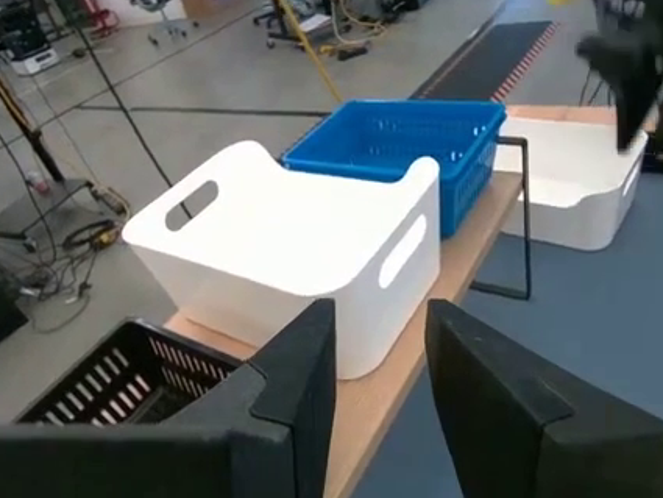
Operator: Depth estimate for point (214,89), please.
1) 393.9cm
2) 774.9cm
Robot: 1) 393.9cm
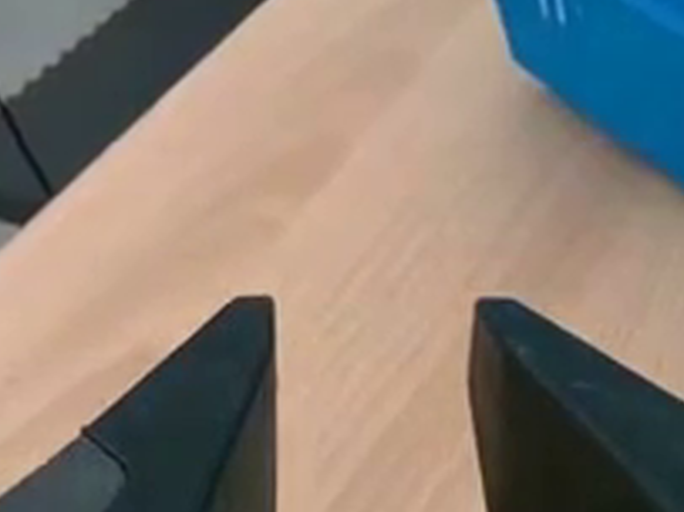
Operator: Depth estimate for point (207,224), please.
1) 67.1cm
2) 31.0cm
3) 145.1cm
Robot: 2) 31.0cm
